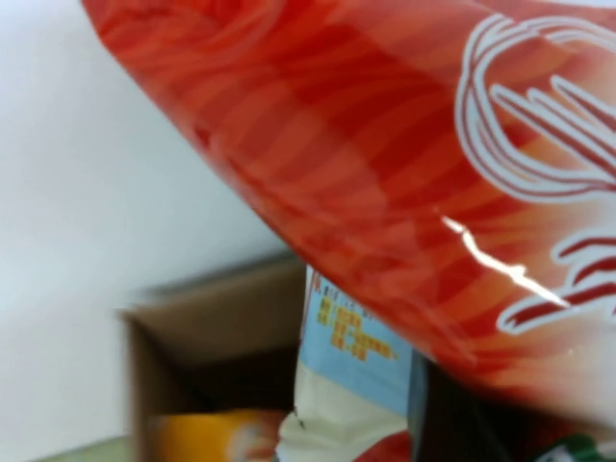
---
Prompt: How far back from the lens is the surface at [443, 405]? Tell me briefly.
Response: The camera is 8.5 cm from the surface at [443, 405].

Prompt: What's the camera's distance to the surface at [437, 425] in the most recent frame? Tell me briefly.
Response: It's roughly 7.9 cm from the lens.

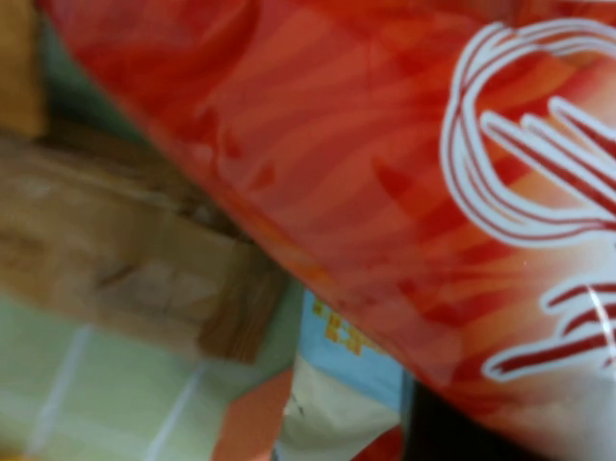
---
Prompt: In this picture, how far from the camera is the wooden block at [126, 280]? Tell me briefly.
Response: Somewhere near 15.8 cm.

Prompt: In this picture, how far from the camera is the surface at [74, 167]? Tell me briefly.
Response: It's 14.6 cm away.

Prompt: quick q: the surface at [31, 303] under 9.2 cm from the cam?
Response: No

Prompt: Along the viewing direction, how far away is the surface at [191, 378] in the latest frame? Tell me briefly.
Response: I'd say 19.7 cm.

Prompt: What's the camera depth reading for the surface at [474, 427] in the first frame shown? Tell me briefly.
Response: Around 7.8 cm.

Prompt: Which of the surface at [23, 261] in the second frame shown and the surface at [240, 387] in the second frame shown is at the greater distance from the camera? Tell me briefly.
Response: My answer is the surface at [240, 387] in the second frame shown.

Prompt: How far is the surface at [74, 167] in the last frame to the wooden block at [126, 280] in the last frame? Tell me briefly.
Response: About 3.3 cm, straight-line.

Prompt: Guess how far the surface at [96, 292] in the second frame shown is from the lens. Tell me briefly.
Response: Depth: 16.0 cm.

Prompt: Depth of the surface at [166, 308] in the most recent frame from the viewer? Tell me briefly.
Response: Roughly 16.1 cm from the viewpoint.

